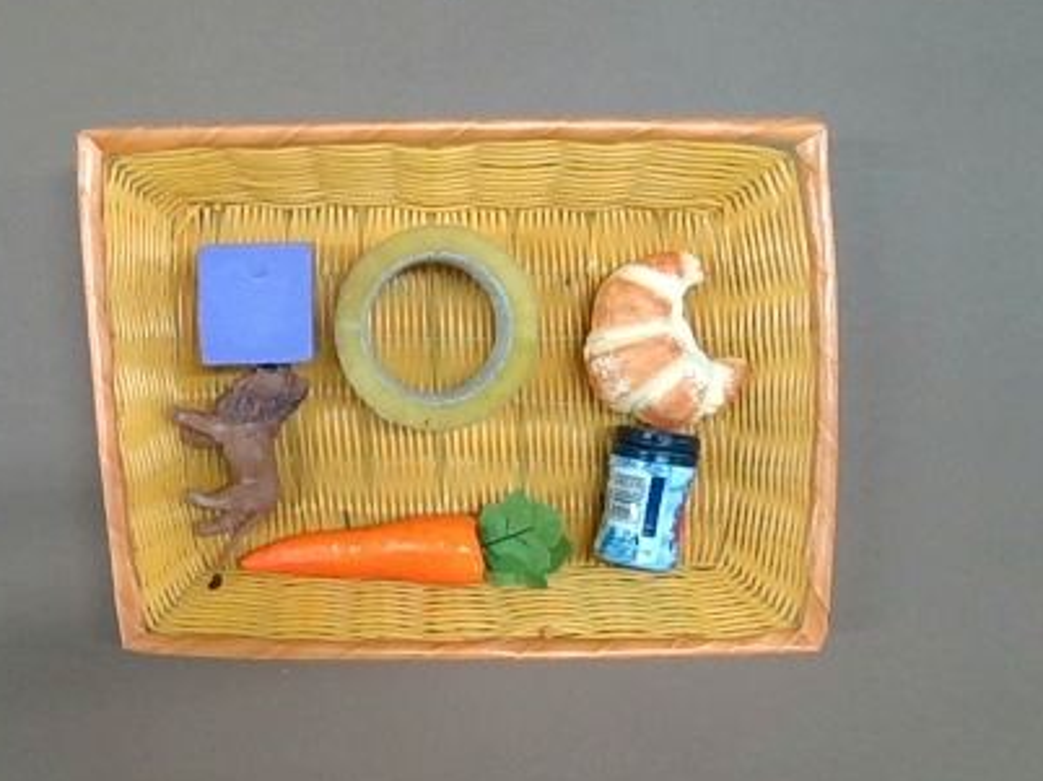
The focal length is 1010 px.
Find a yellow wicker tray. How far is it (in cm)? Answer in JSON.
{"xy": [574, 195], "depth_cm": 56.9}
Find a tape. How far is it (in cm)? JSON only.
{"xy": [442, 242], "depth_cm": 56.5}
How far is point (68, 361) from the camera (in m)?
0.600
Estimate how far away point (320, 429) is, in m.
0.602
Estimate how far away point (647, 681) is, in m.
0.619
